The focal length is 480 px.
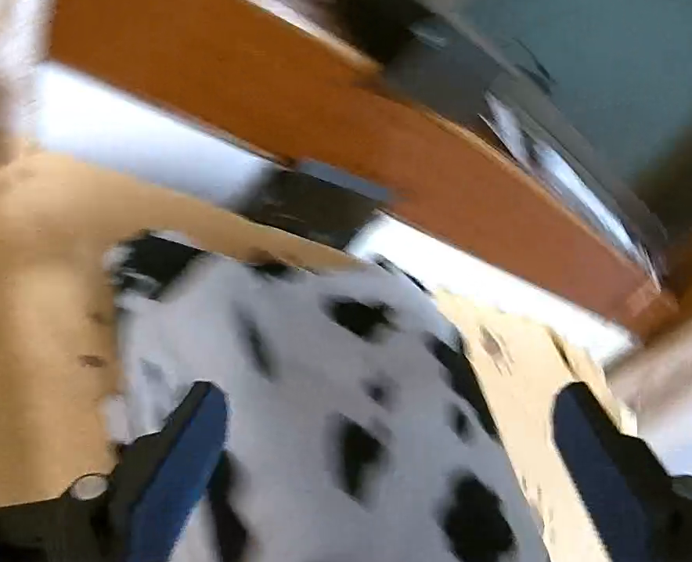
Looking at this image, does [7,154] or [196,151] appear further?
[196,151]

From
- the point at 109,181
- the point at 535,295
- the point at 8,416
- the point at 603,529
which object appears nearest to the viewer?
the point at 603,529

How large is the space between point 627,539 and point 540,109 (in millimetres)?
608

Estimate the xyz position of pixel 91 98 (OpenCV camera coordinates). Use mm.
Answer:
(-205, -140, 327)

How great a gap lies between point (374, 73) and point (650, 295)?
698 millimetres

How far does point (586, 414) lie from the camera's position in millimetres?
91

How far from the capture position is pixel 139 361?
0.836 ft

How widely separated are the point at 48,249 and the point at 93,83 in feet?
0.457

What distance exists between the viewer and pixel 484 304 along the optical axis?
0.615 m

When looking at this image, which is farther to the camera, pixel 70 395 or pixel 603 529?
pixel 70 395

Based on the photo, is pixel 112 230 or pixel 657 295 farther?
pixel 657 295

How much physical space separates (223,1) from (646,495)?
348 millimetres

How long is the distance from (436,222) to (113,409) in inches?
15.18

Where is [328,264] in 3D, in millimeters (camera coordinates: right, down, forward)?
(-17, -16, 455)

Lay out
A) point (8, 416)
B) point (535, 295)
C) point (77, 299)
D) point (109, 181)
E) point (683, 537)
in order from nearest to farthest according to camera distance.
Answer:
point (683, 537) → point (8, 416) → point (77, 299) → point (109, 181) → point (535, 295)

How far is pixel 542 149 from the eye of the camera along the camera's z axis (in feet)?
1.845

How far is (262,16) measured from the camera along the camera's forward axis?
0.303 m

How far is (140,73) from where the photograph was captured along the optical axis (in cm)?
32.1

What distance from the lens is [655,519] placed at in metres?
0.060

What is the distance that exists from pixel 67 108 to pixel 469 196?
398 millimetres

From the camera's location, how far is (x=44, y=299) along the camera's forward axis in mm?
251

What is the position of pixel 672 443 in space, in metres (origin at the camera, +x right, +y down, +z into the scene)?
(0.782, 0.412, 0.940)

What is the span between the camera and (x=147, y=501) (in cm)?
7.4
